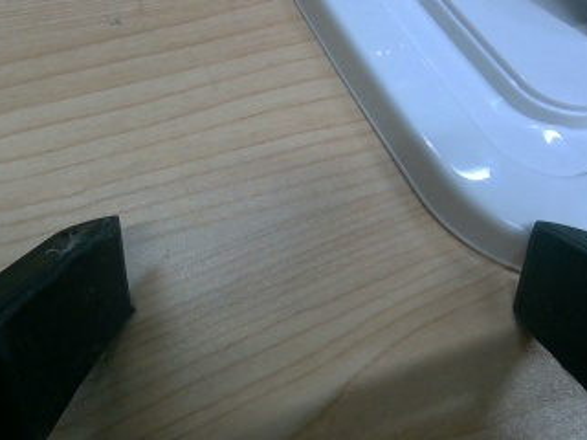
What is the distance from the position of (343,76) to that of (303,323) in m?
0.079

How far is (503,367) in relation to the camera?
0.091 m

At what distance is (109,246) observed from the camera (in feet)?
0.255

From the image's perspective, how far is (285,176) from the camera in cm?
11.1

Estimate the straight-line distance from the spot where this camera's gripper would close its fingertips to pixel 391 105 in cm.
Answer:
4.5

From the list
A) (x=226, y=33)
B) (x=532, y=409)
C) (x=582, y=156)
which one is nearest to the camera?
(x=532, y=409)

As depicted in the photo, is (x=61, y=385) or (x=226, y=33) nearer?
(x=61, y=385)

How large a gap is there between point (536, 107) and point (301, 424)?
0.105 metres

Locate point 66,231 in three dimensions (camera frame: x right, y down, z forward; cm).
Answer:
(-4.5, 0.2, 7.7)

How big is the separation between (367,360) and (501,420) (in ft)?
0.101

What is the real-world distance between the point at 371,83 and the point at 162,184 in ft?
0.223

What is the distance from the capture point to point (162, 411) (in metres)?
0.086

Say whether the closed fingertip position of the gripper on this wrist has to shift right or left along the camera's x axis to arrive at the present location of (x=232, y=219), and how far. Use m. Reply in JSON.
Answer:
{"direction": "left", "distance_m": 0.023}

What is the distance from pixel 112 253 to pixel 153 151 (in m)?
0.045

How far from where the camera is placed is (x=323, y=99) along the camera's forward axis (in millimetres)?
123

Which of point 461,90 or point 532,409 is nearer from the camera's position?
point 532,409

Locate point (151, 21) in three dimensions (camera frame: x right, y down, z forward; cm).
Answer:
(-4.9, -6.9, 13.6)

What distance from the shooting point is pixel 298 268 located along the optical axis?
0.100m

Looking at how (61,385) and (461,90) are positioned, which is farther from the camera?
(461,90)

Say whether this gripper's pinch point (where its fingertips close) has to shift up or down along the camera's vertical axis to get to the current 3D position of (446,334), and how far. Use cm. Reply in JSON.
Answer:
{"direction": "down", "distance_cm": 1.9}

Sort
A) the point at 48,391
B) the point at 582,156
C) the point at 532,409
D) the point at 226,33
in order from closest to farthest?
1. the point at 48,391
2. the point at 532,409
3. the point at 582,156
4. the point at 226,33

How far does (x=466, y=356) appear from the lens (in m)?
0.092

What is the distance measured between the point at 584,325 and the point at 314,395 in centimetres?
5.3

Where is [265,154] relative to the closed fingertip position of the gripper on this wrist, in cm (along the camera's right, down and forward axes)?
(-1.5, -2.6, 0.0)

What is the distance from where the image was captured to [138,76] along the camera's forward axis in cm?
12.6

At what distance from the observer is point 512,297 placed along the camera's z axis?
0.098 metres

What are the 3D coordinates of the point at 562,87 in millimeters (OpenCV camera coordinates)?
(77, -38, 116)
